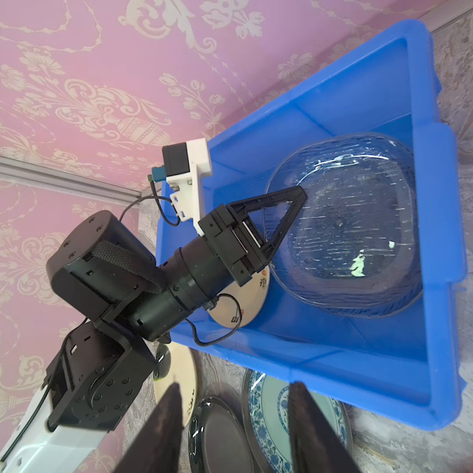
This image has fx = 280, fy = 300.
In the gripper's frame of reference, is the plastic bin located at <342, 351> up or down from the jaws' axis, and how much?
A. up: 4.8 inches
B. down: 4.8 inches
B.
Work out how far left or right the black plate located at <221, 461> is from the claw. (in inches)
Left: 0.6 inches
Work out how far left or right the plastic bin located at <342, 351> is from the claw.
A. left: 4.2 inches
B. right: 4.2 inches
B.
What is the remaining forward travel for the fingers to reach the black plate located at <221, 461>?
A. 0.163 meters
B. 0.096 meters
A.
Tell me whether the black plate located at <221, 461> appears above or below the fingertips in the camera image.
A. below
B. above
A.
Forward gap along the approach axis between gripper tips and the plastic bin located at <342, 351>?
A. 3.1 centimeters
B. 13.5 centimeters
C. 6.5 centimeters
B.
